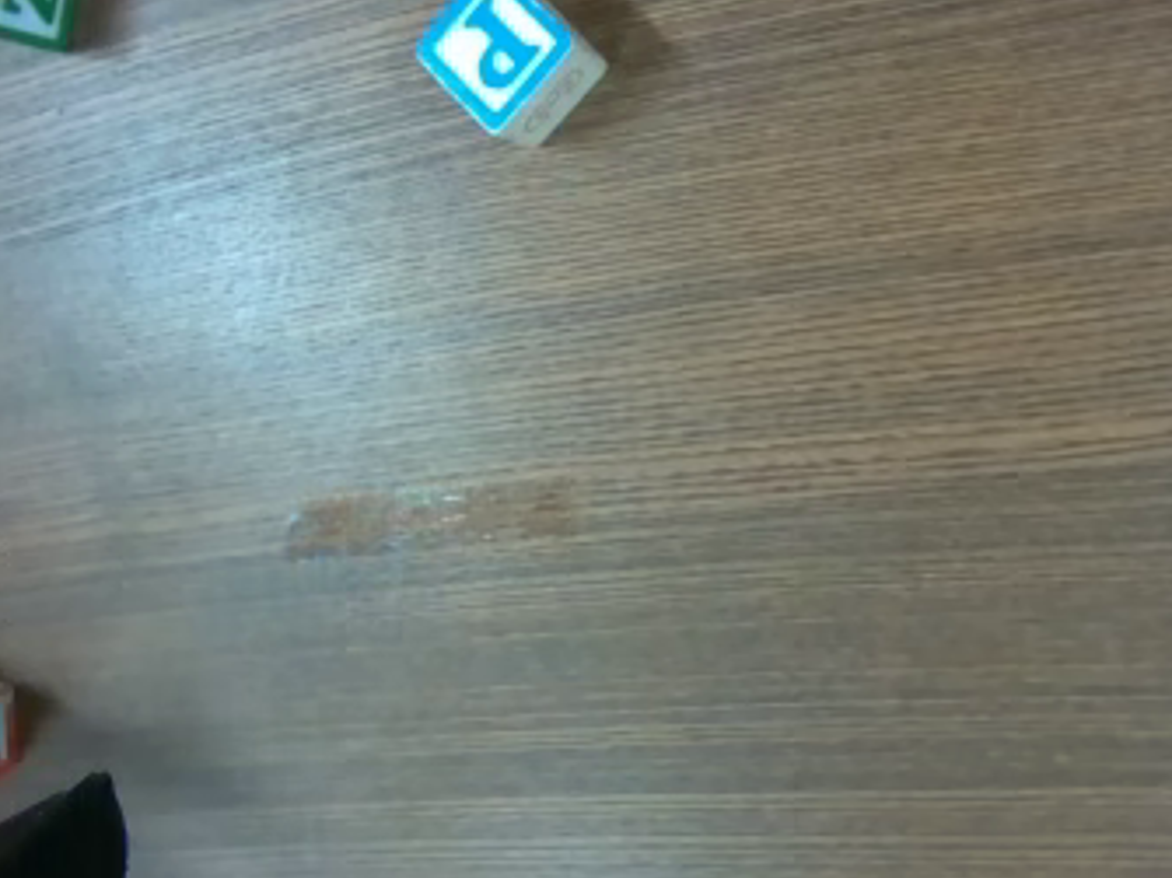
- Give your best guess for how wide the blue-framed cube at pixel <509, 54> is.
- ~1.4 inches
- What's the distance to the blue-framed cube at pixel <509, 54> from the camera position?
- ~10.5 inches
